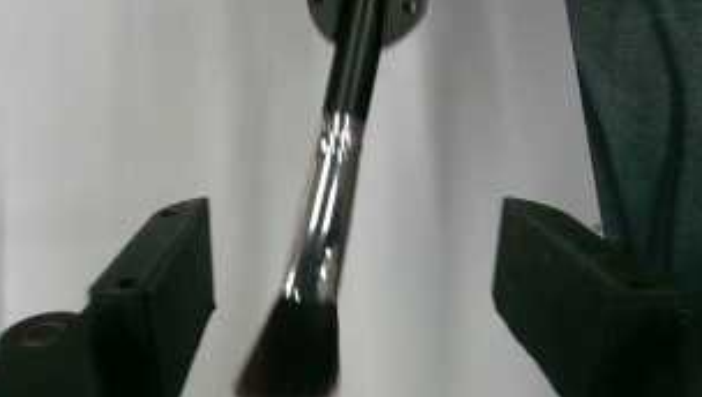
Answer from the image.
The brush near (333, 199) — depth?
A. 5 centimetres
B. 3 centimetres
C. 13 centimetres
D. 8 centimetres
C
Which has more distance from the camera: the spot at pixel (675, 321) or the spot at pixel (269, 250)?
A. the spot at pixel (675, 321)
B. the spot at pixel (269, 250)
B
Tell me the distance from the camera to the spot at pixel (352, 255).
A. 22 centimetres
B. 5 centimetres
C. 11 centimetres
A
